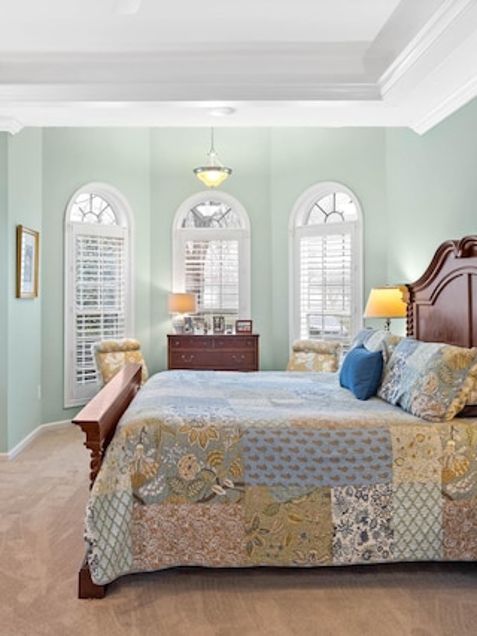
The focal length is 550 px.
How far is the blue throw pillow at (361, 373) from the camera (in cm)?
335.4
